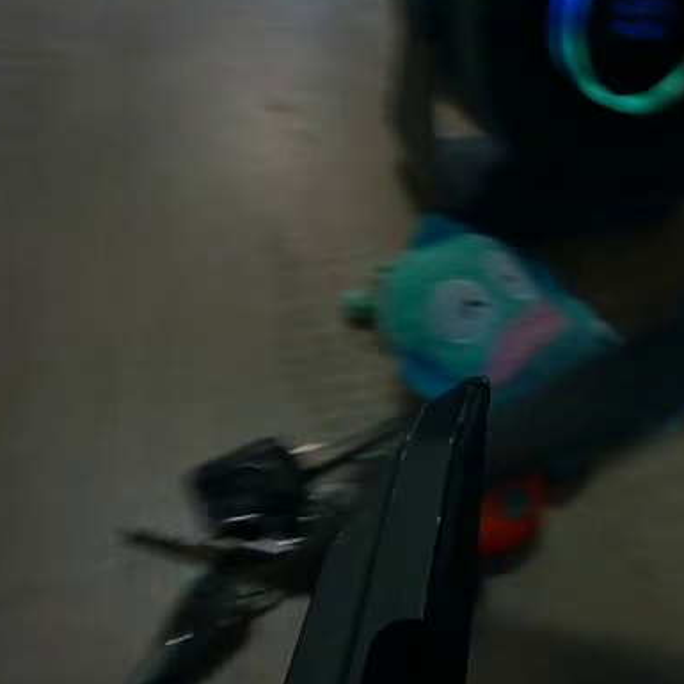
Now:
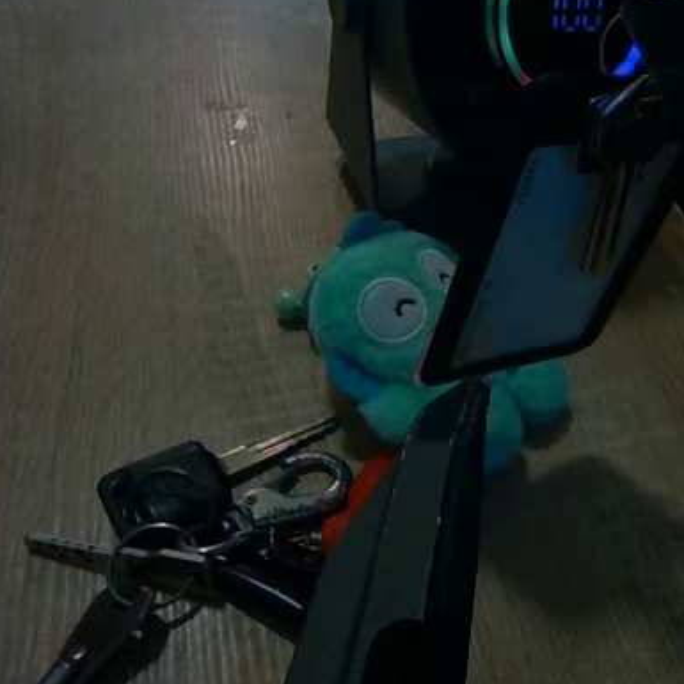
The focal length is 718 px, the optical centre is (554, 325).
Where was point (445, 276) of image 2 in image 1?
[509, 278]
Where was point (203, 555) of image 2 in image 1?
[279, 547]
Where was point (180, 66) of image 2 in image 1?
[240, 68]
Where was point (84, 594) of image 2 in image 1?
[171, 584]
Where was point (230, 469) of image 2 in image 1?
[301, 466]
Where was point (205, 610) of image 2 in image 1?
[287, 600]
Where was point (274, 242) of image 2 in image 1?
[337, 242]
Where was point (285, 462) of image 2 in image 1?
[355, 459]
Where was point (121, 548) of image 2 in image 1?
[205, 540]
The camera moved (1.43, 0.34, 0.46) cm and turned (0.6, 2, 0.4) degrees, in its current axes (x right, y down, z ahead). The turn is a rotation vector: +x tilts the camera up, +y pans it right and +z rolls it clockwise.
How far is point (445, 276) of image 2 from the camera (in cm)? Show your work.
Match in image 1: (509, 278)
Lens distortion: small
Corrected for the turn = (509, 278) rotated by (-0.6, -2, -0.4) degrees = (484, 286)
Parallax in x = 484 - 445 = 39 px
Pixels from centre = 484 - 554 = -70 px
Depth = (focal length * move right - pixels from centre * move ahead) / parallax = (718 * 1.43 - (-70) * 0.46) / 39 = (1026.74 - (-32.2)) / 39 = 1058.94 / 39 = 27.2 cm
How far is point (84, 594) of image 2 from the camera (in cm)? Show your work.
Match in image 1: (171, 584)
Lens distortion: too large to triangulate
Estimated depth ~ 21.1 cm
